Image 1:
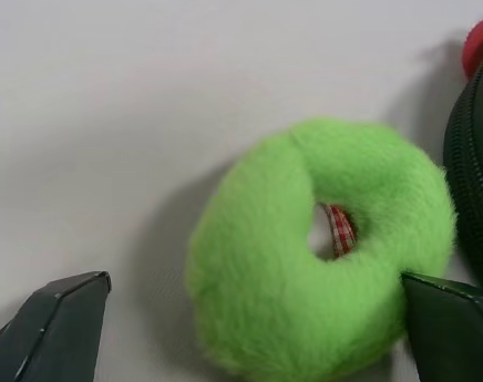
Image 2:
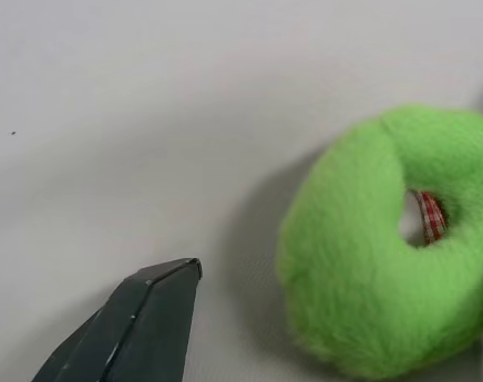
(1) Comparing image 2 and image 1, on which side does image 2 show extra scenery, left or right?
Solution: Left
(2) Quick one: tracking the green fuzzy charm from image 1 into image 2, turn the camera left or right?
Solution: Right
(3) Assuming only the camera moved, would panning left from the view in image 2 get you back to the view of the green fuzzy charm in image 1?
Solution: No
